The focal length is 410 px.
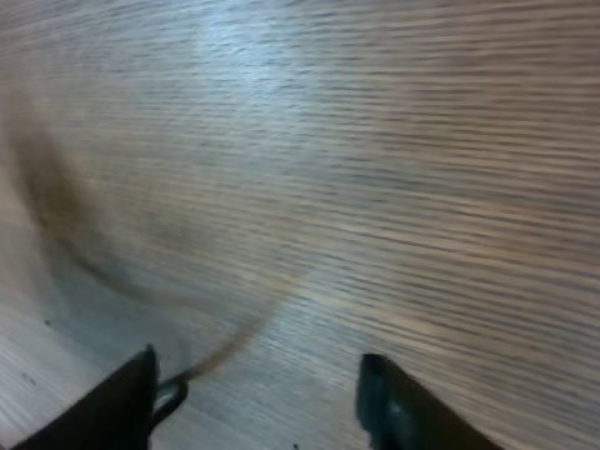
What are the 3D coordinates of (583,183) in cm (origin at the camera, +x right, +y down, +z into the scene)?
(6.4, -1.0, 9.8)

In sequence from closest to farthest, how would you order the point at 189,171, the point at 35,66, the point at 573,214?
the point at 573,214 → the point at 189,171 → the point at 35,66

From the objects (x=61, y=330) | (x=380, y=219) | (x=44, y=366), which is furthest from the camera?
(x=44, y=366)

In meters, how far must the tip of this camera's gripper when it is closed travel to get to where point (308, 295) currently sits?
0.056

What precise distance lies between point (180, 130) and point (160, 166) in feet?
0.068

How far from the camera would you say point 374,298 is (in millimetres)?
135

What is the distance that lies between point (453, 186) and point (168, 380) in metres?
0.181

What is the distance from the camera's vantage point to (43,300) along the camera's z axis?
0.265m

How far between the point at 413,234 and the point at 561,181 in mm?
38

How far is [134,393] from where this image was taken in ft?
0.247

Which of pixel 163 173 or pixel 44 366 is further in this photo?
pixel 44 366

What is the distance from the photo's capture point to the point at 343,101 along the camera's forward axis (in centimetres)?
11.9

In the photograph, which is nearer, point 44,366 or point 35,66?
point 35,66

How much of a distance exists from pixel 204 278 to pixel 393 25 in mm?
120

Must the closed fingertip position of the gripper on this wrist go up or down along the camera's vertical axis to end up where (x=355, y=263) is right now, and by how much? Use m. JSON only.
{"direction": "up", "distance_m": 0.022}

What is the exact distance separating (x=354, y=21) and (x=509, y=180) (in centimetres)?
5.7

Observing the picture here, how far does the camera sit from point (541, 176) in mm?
101

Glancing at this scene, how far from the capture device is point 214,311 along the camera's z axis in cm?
17.7

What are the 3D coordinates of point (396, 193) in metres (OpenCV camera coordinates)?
(0.028, -0.009, 0.120)

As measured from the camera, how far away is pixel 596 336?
10.7 cm

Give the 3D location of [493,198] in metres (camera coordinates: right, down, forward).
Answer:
(0.049, -0.007, 0.108)

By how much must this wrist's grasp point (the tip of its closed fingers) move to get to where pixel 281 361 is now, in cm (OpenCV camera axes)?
(0.1, 2.2, 7.2)

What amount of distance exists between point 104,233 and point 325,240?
0.414ft

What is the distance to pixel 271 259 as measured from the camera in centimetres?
15.1

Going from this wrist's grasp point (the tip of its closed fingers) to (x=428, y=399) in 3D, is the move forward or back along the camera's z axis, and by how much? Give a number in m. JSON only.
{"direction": "back", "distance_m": 0.022}

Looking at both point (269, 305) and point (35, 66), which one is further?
point (35, 66)

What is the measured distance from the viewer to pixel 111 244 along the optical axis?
0.200 meters
